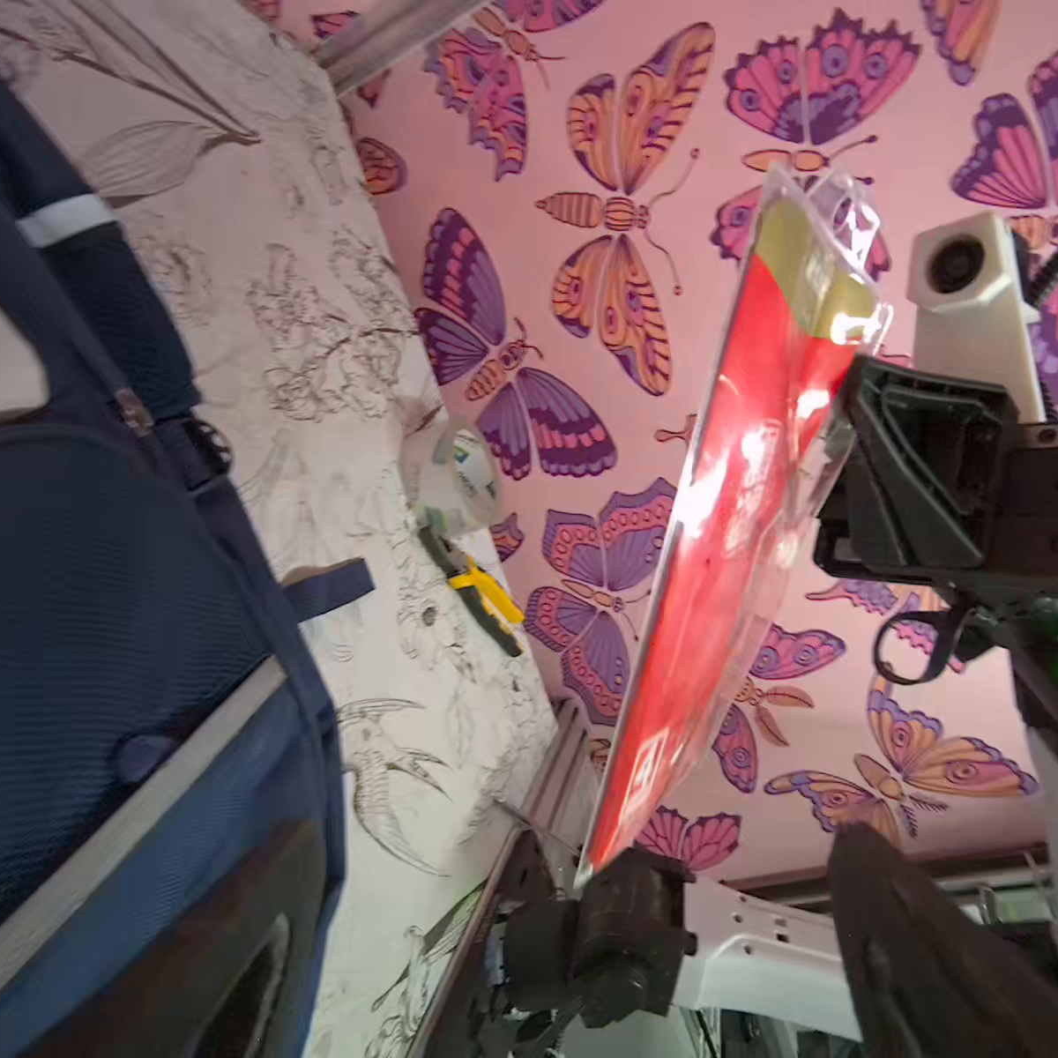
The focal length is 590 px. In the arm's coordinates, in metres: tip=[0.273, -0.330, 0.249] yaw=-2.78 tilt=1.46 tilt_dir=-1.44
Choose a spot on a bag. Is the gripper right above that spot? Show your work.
Bag: at (52, 769)
Where the gripper would land: (23, 973)
Gap right in the image ≈ -0.015 m (as if seen from straight overhead; perspective puts the point's pixel right of the landing spot)
Gap up in the image ≈ 0.039 m
Image right, in the arm's axes = (cos(yaw), sin(yaw)) = (cos(-2.78), sin(-2.78)) = (-0.935, -0.354)
Image up, in the arm's axes = (-sin(yaw), cos(yaw)) = (0.354, -0.935)
Move = gap right × image right + gap up × image up = -0.015 × (-0.935, -0.354) + 0.039 × (0.354, -0.935) = (0.028, -0.031) m
Goal = tip + move = (0.273, -0.330) + (0.028, -0.031) = (0.301, -0.361) m
Distance to move = √(0.028² + (-0.031)²) = 0.042 m
Lined up (within 0.02 m)? 0.042 ≥ 0.02, so no
